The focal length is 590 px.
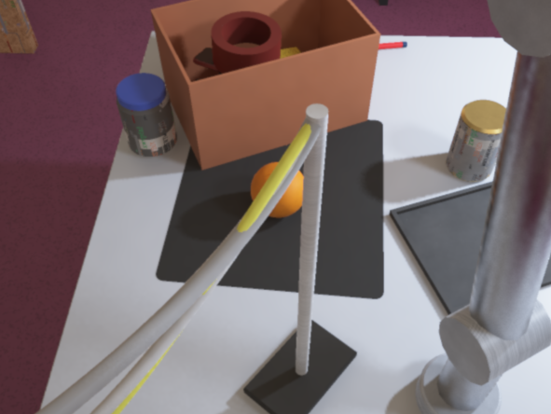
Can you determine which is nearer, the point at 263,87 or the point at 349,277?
the point at 349,277

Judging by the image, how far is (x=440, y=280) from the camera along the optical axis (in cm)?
81.4

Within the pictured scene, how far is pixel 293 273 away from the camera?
82.6cm

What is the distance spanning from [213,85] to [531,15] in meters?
0.549

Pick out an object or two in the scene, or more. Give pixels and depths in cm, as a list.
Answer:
- jar (146,114): 90.0 cm
- can (476,141): 86.6 cm

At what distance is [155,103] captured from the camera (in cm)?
89.7

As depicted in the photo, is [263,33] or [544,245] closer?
[544,245]

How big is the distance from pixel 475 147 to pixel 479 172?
0.171 feet

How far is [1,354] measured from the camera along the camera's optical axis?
1401 millimetres

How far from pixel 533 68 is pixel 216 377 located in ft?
1.706

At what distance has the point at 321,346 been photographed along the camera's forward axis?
73.9 centimetres

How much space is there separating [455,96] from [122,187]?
1.971 feet

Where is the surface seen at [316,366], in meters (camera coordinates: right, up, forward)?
(0.051, -0.197, 0.721)

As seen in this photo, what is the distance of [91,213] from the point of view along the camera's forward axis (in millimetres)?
1679

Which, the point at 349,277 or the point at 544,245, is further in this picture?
the point at 349,277

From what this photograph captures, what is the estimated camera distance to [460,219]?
882 millimetres

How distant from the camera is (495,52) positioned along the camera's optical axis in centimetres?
114.4

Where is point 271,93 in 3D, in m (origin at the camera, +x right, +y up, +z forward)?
(-0.006, 0.170, 0.895)
